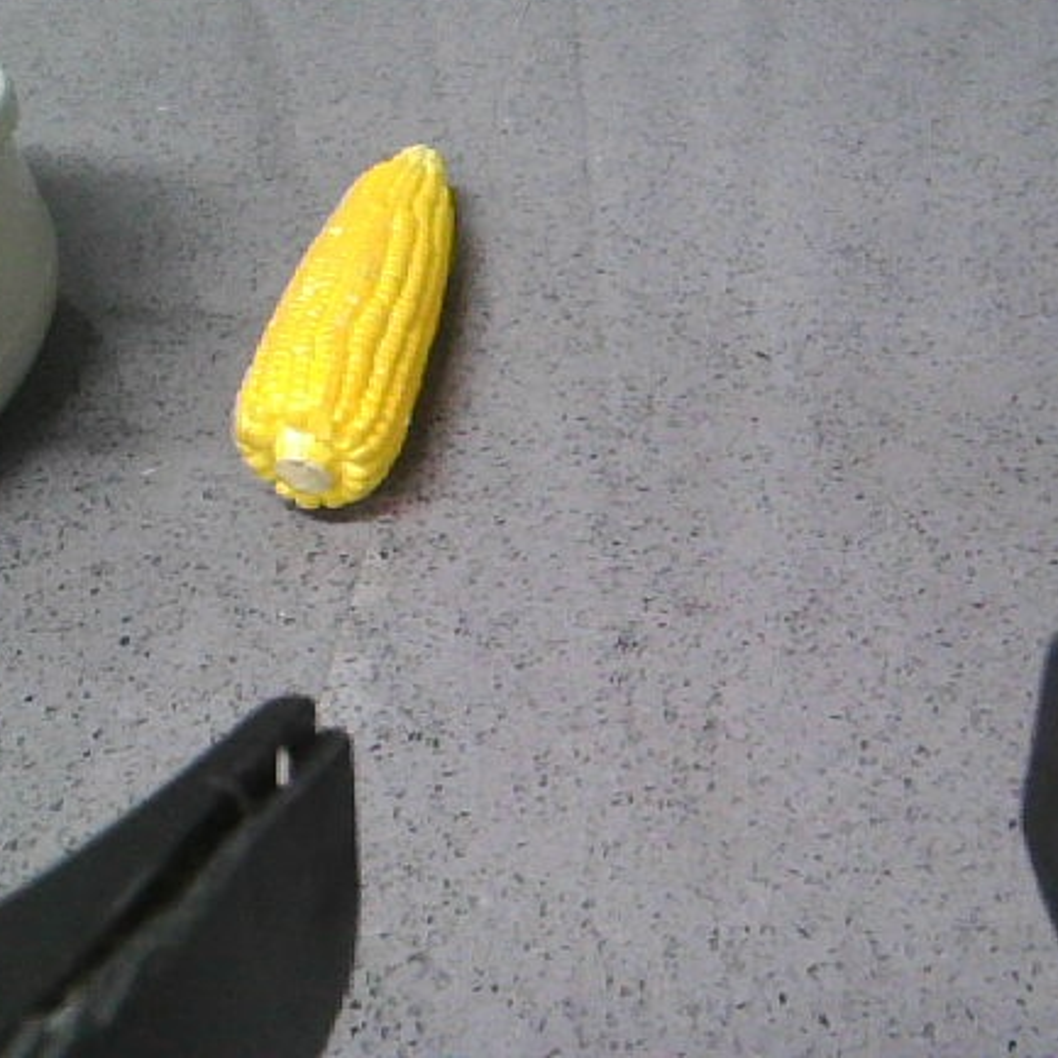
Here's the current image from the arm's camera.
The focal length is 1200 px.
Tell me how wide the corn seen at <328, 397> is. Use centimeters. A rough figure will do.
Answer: 5 cm.
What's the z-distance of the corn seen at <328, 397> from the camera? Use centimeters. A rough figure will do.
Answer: 36 cm.
